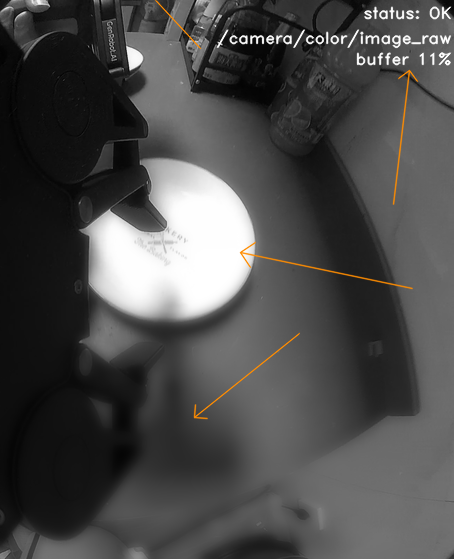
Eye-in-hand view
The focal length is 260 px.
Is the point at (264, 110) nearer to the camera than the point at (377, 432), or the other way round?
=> point at (377, 432)
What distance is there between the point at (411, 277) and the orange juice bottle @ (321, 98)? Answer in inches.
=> 10.6
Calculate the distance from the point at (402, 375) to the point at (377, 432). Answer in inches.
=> 4.7
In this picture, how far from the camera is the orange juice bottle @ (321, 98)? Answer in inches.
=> 10.5
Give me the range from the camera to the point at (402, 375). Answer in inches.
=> 10.4
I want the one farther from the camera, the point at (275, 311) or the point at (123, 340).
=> point at (275, 311)
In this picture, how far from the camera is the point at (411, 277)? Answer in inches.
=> 10.5
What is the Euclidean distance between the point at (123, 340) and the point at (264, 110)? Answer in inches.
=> 18.3
